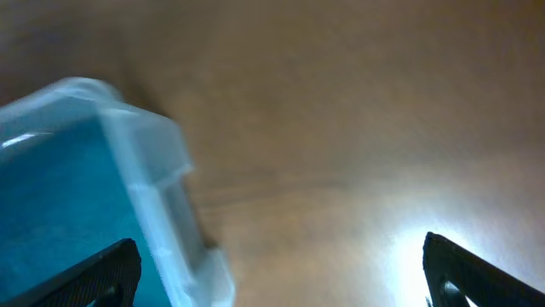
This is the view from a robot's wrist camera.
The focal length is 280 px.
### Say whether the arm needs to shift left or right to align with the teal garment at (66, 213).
left

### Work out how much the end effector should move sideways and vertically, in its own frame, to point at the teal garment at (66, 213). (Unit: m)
left by 0.19 m, down by 0.08 m

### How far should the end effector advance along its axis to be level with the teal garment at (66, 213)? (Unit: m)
0.13 m

